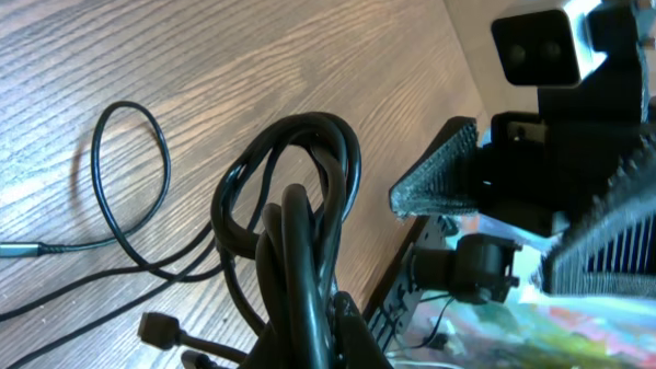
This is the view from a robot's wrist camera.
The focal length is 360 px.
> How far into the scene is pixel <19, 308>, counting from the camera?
Close to 24.8cm.
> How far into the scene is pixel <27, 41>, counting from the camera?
Close to 26.8cm.
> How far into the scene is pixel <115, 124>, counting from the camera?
Close to 30.4cm.
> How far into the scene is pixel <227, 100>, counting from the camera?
Close to 38.5cm.
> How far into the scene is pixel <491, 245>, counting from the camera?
Close to 46.2cm.
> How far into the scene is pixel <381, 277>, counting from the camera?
Close to 53.8cm.
